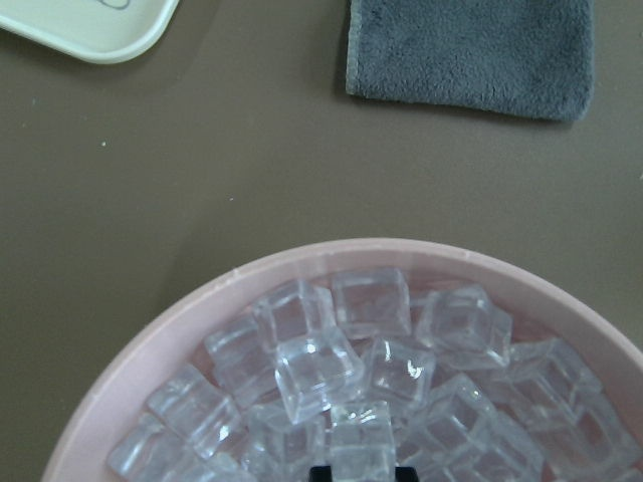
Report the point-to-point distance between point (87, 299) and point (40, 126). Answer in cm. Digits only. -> 9.8
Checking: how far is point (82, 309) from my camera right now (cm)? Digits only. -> 23.6
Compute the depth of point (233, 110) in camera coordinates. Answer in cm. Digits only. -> 24.8
